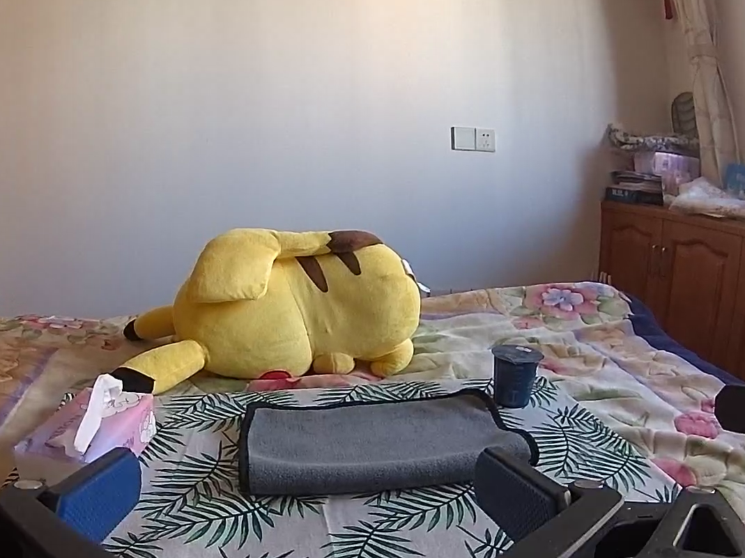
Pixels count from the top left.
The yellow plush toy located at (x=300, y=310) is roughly 222mm across.
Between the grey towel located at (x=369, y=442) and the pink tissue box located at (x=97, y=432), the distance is 277mm.
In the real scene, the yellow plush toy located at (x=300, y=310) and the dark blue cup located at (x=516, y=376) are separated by 330mm, point to point.
